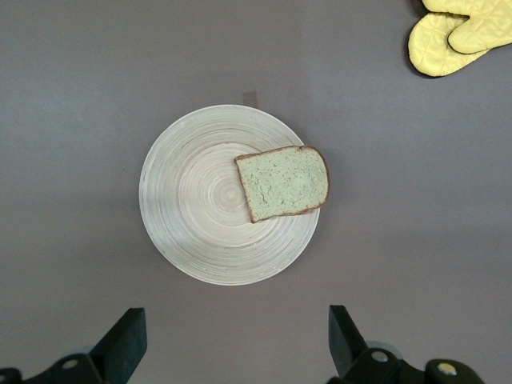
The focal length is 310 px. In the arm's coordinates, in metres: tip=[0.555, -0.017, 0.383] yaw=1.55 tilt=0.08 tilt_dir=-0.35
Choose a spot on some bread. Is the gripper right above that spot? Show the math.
Bread: pixel (285, 180)
Spot straight below the gripper: (258, 196)
Gap right in the picture ≈ 0.043 m
Gap up in the picture ≈ 0.029 m
Picture right, in the arm's axes = (cos(yaw), sin(yaw)) = (cos(1.55), sin(1.55)) = (0.021, 1.000)
Picture up, in the arm's axes = (-sin(yaw), cos(yaw)) = (-1.000, 0.021)
Move = gap right × picture right + gap up × picture up = 0.043 × (0.021, 1.000) + 0.029 × (-1.000, 0.021) = (-0.028, 0.044) m
Target = tip + move = (0.555, -0.017) + (-0.028, 0.044) = (0.527, 0.027) m
Distance to move = √((-0.028)² + 0.044²) = 0.052 m
Lined up (within 0.02 m)? 0.052 ≥ 0.02, so no
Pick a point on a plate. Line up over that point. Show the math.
Plate: pixel (198, 224)
Spot straight below the gripper: (258, 196)
Gap right in the picture ≈ -0.108 m
Gap up in the picture ≈ -0.051 m
Picture right, in the arm's axes = (cos(yaw), sin(yaw)) = (cos(1.55), sin(1.55)) = (0.021, 1.000)
Picture up, in the arm's axes = (-sin(yaw), cos(yaw)) = (-1.000, 0.021)
Move = gap right × picture right + gap up × picture up = -0.108 × (0.021, 1.000) + (-0.051) × (-1.000, 0.021) = (0.049, -0.109) m
Target = tip + move = (0.555, -0.017) + (0.049, -0.109) = (0.604, -0.126) m
Distance to move = √(0.049² + (-0.109)²) = 0.120 m
Already lined up (within 0.02 m)? 0.120 ≥ 0.02, so no
